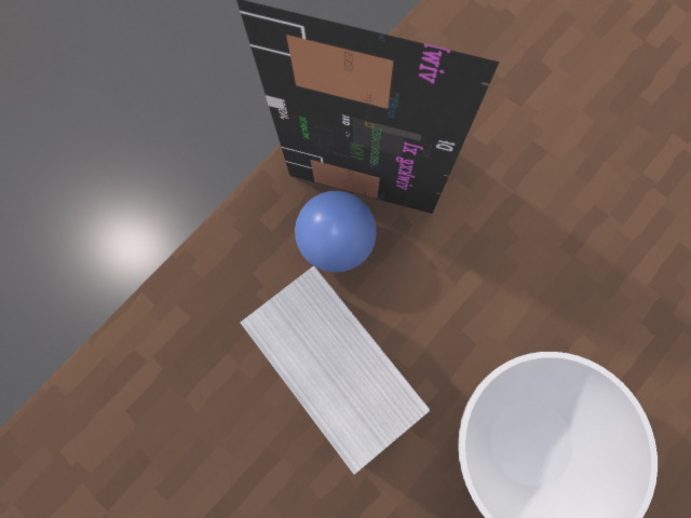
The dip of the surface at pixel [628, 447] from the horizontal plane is 67 degrees.
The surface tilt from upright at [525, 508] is 37 degrees.
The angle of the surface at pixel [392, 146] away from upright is 0 degrees.
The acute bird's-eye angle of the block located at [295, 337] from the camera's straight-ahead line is 34 degrees.
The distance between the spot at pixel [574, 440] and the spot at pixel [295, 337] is 0.14 metres.
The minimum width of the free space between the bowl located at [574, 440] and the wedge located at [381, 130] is 0.08 metres.
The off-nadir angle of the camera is 14 degrees.
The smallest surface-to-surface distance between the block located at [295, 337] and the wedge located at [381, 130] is 0.05 metres.
